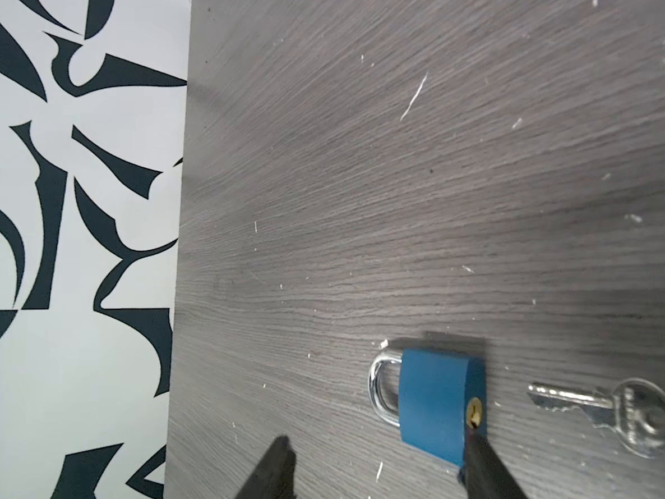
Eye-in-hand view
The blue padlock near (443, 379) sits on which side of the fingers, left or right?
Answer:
Right
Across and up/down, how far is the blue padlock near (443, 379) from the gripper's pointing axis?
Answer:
Right 26 millimeters / down 23 millimeters
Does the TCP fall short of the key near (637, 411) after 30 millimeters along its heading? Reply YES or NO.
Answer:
NO
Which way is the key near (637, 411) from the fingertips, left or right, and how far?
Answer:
Right 76 millimeters
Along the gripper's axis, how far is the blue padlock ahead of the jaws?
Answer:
45 millimeters
